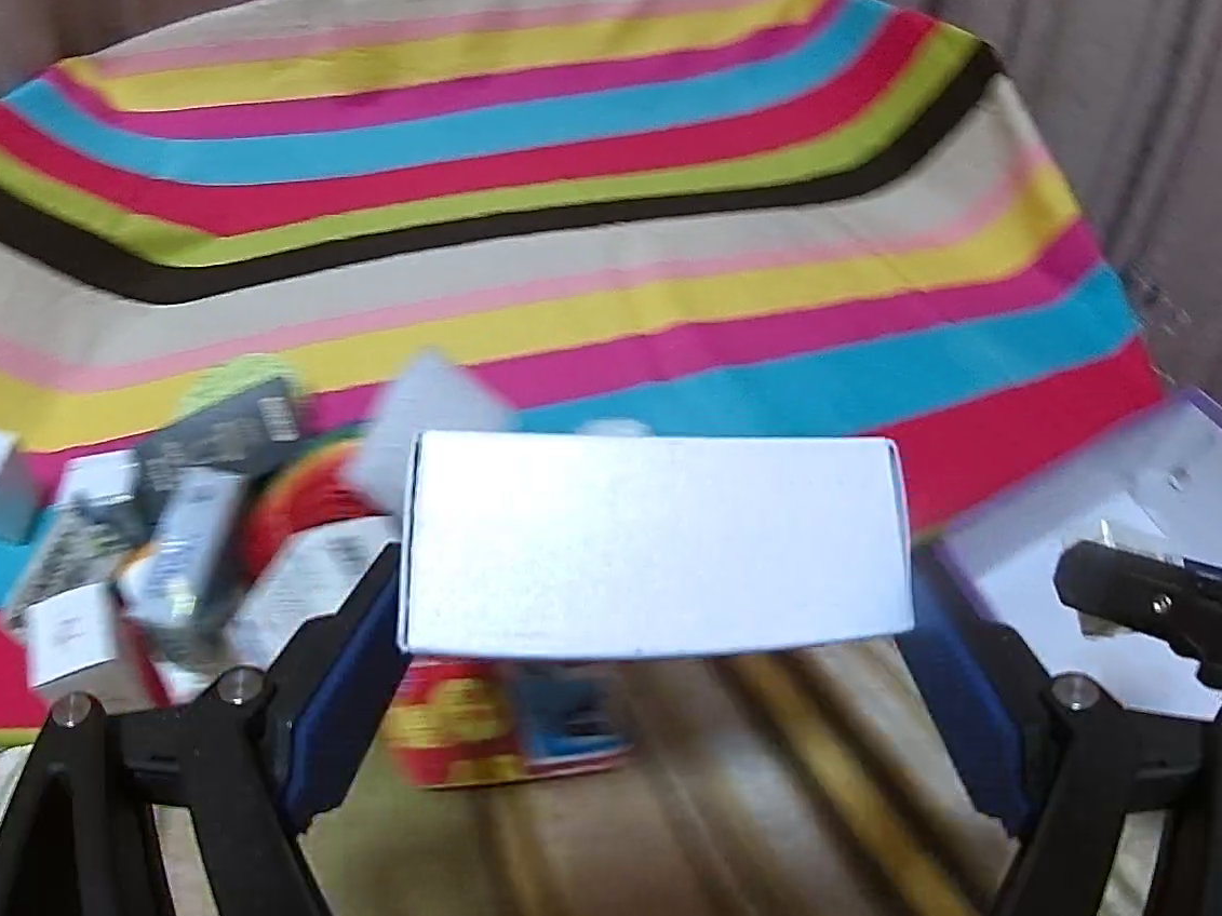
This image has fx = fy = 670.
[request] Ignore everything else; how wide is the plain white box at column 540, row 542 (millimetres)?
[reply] approximately 34 mm
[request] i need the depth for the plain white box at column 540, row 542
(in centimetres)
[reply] approximately 9.5 cm
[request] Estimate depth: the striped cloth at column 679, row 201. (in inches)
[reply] approximately 20.0 in
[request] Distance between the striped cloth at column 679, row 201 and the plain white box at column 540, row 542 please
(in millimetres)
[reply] approximately 443 mm
